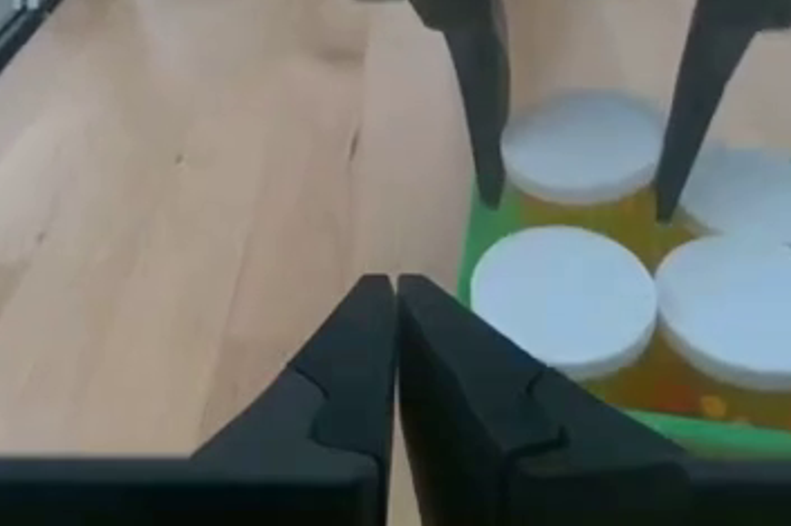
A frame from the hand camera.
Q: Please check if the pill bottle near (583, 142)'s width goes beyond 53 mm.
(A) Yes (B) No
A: (B)
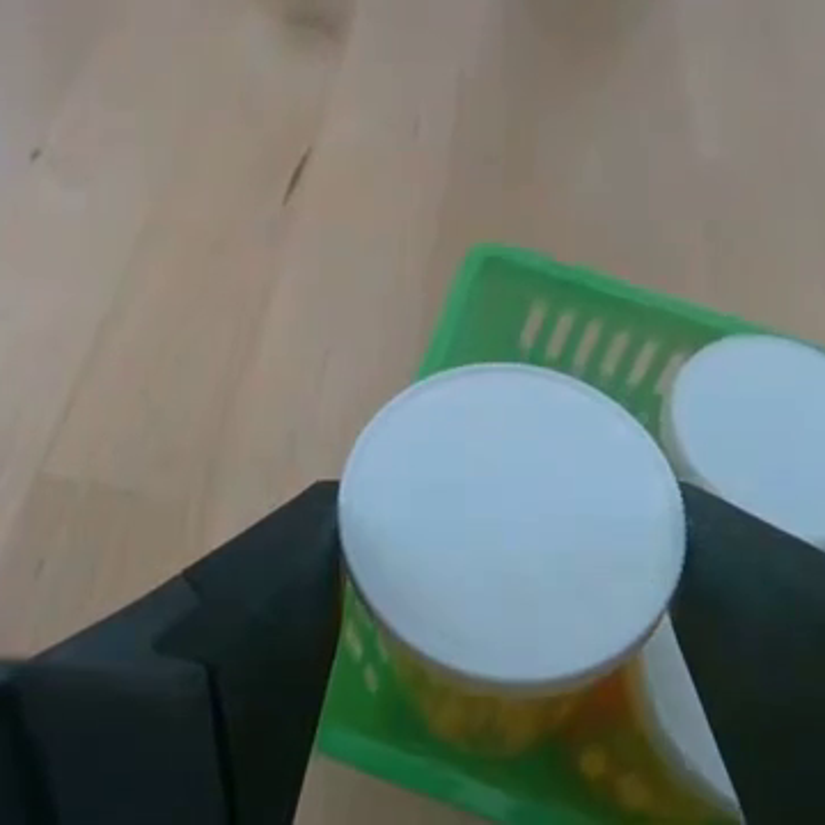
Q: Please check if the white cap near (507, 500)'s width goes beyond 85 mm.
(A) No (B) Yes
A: (A)
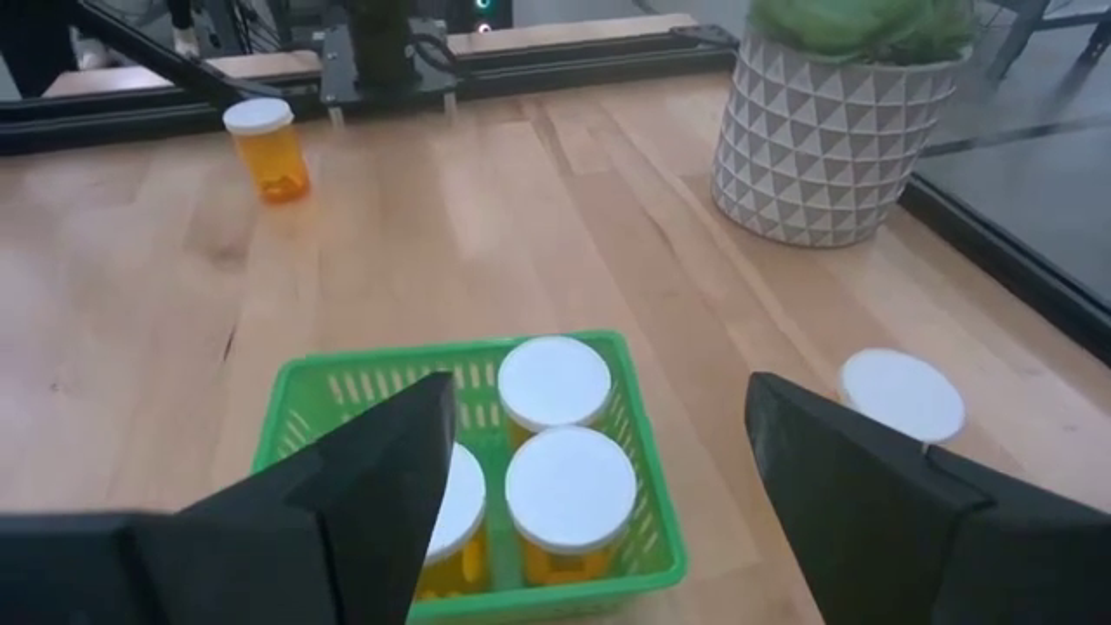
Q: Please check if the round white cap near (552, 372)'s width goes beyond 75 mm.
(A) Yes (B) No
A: (B)
